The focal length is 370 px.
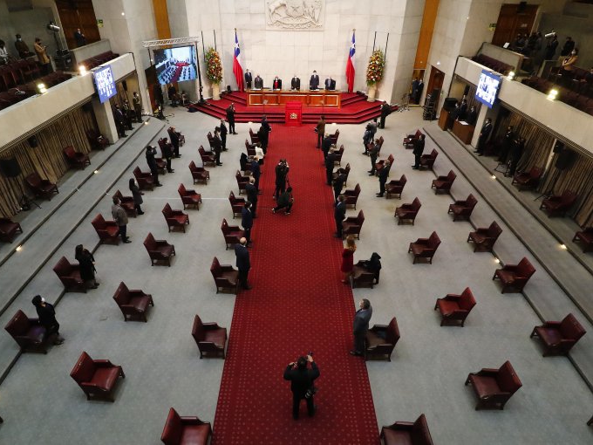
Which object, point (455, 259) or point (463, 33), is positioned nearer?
point (455, 259)

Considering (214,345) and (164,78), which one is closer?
(214,345)

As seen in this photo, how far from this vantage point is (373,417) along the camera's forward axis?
263 inches

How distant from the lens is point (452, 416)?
674 cm

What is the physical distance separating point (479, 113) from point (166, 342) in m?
16.5

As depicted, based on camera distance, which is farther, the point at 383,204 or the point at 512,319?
the point at 383,204

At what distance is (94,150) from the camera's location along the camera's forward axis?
1653 centimetres

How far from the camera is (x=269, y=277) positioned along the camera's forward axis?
986cm

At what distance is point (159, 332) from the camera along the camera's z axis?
8.22 metres

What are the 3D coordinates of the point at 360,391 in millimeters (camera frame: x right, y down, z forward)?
(1239, 3278, 7142)

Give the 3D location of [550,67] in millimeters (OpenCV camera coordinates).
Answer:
(9784, -5964, 14339)

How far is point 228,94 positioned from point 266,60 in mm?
3249

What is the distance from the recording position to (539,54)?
17969 mm

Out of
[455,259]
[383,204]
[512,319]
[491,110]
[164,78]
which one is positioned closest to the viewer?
[512,319]

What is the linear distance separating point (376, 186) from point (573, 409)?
9188mm

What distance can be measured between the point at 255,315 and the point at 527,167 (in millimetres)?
12304

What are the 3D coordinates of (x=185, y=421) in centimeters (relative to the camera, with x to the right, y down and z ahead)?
(-186, 332, 607)

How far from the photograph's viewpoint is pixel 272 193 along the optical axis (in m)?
13.8

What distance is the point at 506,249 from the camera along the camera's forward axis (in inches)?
432

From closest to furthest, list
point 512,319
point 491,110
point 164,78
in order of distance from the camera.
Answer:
point 512,319, point 491,110, point 164,78

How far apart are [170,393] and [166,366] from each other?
64 centimetres

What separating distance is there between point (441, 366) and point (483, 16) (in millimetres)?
17673

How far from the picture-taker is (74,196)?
1310 centimetres
